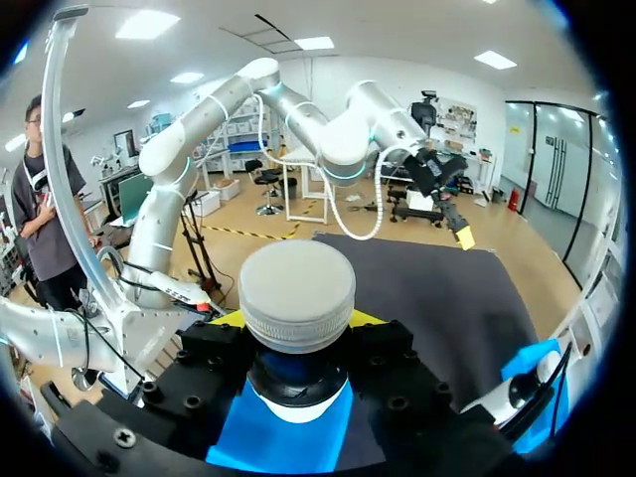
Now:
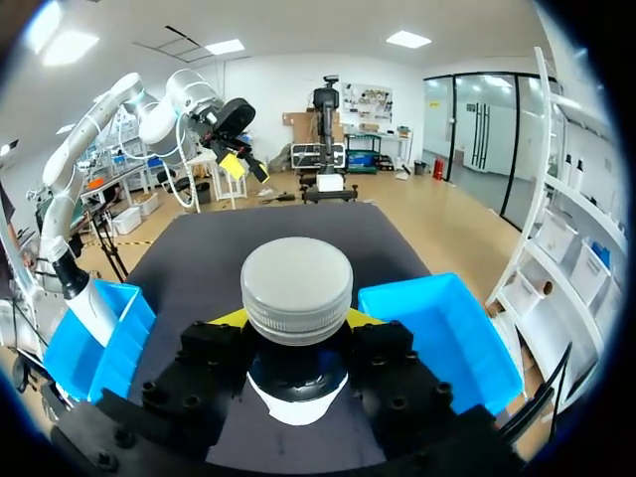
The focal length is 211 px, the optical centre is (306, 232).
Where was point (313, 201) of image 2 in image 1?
[401, 217]
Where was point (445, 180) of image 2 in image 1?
[519, 213]
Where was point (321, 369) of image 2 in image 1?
on the gripper
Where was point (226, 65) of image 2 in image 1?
[313, 61]
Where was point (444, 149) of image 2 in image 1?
[521, 180]
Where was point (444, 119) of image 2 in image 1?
[524, 148]
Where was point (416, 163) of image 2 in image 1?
[494, 190]
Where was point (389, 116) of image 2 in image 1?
[472, 136]
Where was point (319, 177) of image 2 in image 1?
[410, 193]
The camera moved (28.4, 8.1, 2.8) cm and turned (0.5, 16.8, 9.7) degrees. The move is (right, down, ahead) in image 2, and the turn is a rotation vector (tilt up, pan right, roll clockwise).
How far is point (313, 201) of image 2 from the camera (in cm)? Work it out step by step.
Same point in image 1: (401, 217)
Lens distortion: too large to triangulate
Depth ~ 249.2 cm
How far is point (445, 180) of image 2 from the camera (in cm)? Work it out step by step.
Same point in image 1: (519, 213)
Lens distortion: too large to triangulate
Depth ~ 352.3 cm
